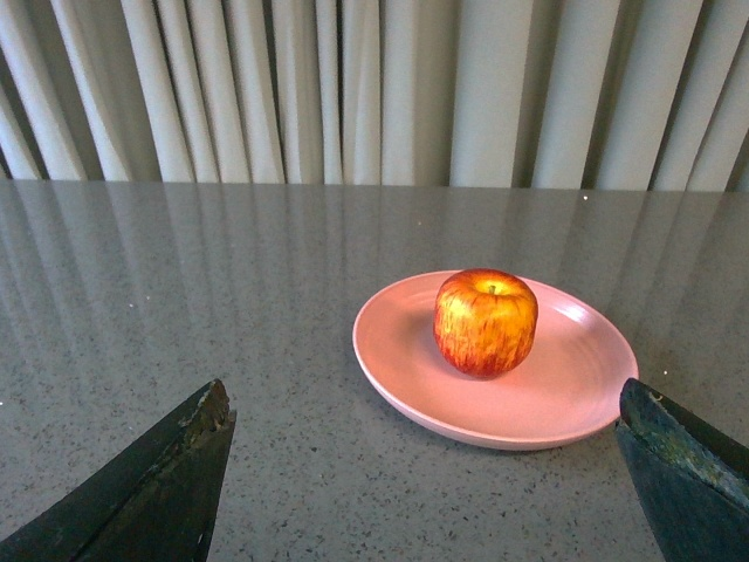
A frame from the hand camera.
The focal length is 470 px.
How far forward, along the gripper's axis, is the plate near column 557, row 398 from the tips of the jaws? 0.156 m
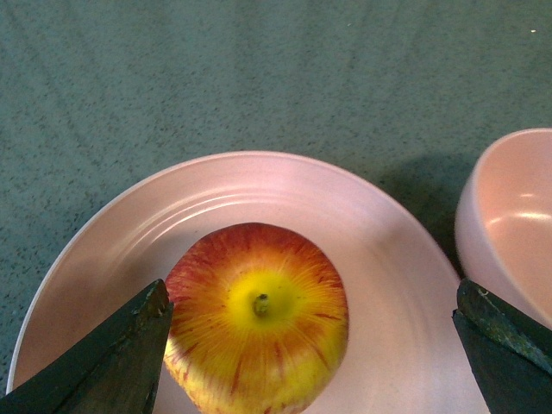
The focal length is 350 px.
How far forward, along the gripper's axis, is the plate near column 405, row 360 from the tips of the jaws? 0.029 m
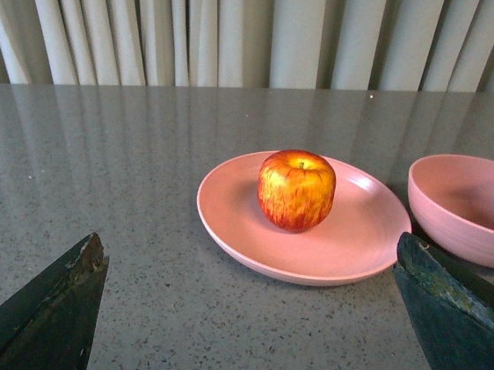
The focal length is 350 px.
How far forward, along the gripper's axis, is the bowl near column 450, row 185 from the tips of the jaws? 0.223 m
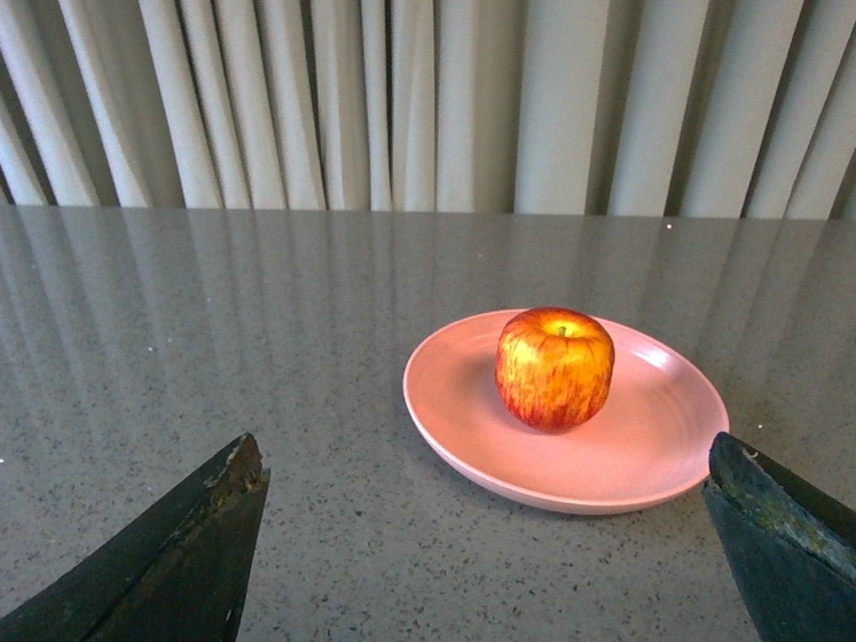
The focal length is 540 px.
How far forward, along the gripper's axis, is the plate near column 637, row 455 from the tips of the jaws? 0.156 m
